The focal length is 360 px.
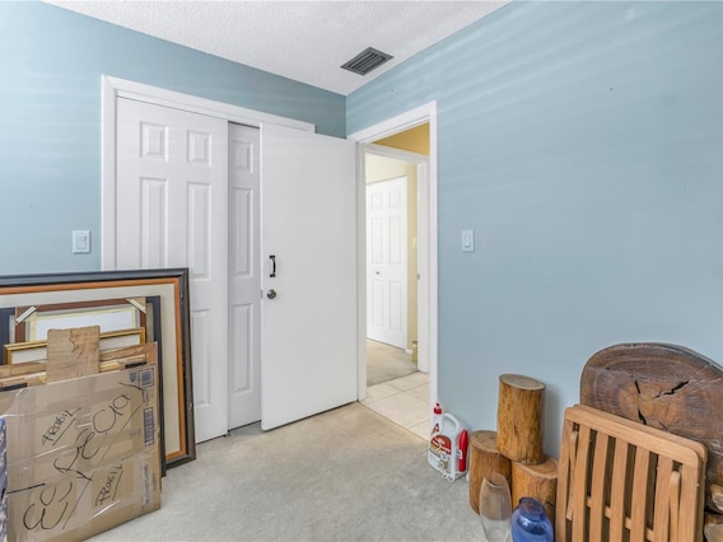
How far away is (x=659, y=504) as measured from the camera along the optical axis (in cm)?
120

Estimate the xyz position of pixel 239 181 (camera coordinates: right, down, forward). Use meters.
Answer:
(-0.83, -0.61, 2.43)

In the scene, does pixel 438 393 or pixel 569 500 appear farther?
pixel 438 393

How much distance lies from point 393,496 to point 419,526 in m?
0.21

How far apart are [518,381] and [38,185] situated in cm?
254

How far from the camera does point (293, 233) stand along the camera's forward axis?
8.21 ft

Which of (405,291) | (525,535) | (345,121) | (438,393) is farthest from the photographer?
(405,291)

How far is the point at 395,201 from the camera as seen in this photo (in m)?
4.38

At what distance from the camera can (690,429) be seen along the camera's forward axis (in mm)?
1260

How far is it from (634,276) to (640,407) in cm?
50

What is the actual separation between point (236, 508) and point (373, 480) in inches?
27.3

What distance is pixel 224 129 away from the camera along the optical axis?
230 cm

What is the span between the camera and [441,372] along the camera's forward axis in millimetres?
2234

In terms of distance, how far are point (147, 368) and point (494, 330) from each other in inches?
70.9

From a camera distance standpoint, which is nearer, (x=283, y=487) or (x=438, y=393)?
(x=283, y=487)

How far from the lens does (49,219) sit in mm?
1783

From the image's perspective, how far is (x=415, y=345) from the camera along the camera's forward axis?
13.1 feet

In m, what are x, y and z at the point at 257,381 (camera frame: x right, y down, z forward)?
(-0.74, 0.78, 2.54)

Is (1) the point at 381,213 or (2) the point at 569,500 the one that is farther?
(1) the point at 381,213

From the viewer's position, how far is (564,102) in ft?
5.47

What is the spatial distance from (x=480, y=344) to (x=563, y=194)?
0.87 meters

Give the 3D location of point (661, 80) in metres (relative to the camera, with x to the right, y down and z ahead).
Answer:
(1.13, -0.72, 1.41)

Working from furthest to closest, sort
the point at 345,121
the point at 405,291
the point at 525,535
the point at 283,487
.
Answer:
the point at 405,291 > the point at 345,121 > the point at 283,487 > the point at 525,535
